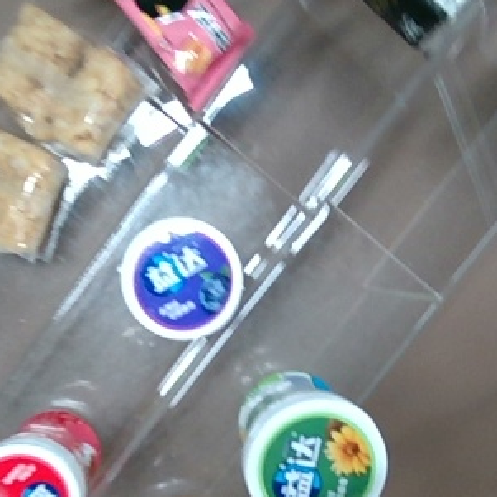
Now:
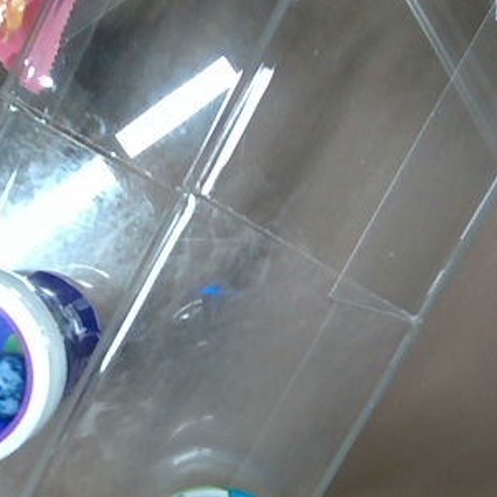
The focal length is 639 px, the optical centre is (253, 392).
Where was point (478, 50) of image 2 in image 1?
[489, 138]
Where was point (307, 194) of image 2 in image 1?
[360, 211]
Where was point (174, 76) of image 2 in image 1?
[282, 114]
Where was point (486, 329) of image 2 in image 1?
[467, 326]
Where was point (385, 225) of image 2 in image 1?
[410, 242]
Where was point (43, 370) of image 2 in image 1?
[238, 289]
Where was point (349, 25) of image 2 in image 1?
[407, 100]
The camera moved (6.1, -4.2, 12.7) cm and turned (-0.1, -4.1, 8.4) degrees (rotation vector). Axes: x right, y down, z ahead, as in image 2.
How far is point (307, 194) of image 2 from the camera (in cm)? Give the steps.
Same point in image 1: (360, 211)
Lens distortion: small
Without the rotation = (360, 211) rotated by (0.1, 4.1, -8.4) degrees = (379, 190)
Parallax in x = 379 - 307 = 72 px
Pixels from centre = 379 - 253 = 126 px
Depth = (focal length * move right - pixels from centre * move ahead) / parallax = (639 * 6.1 - 126 * 12.7) / 72 = (3897.9 - 1600.2) / 72 = 2297.7 / 72 = 31.9 cm
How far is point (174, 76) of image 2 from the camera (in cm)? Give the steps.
Same point in image 1: (282, 114)
Lens distortion: small
Without the rotation = (282, 114) rotated by (0.1, 4.1, -8.4) degrees = (287, 107)
Parallax in x = 287 - 174 = 113 px
Pixels from centre = 287 - 253 = 34 px
Depth = (focal length * move right - pixels from centre * move ahead) / parallax = (639 * 6.1 - 34 * 12.7) / 113 = (3897.9 - 431.8) / 113 = 3466.1 / 113 = 30.7 cm
